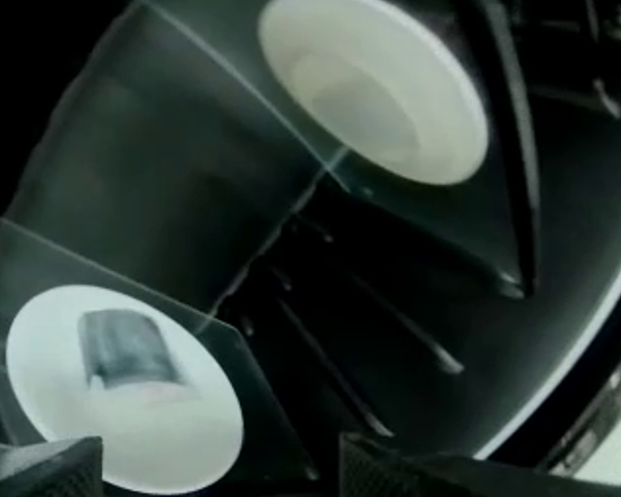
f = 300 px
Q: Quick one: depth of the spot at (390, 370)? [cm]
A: I'd estimate 22.8 centimeters.
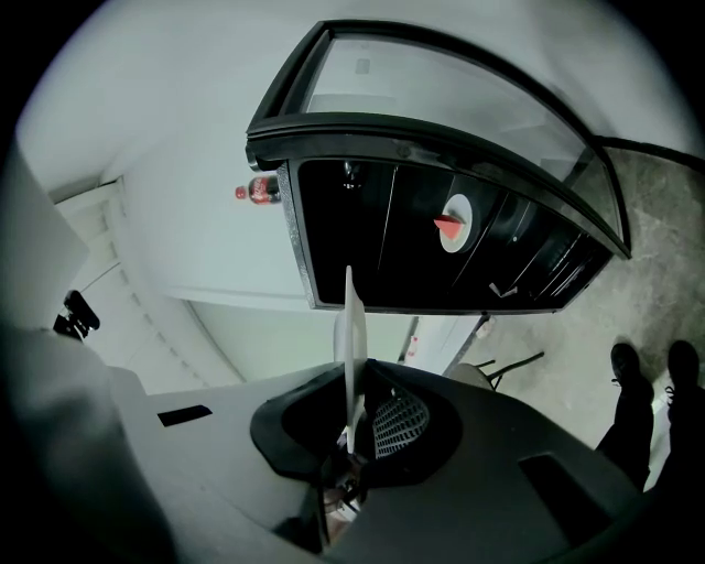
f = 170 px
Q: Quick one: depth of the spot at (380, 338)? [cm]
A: I'd estimate 127.2 centimeters.
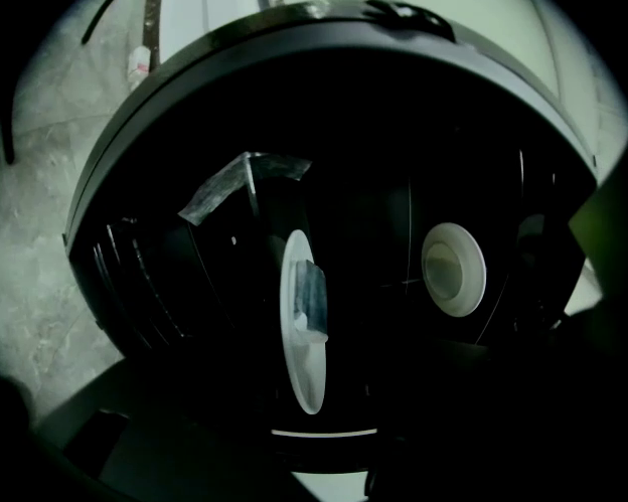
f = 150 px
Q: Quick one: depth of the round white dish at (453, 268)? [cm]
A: I'd estimate 17.1 centimeters.
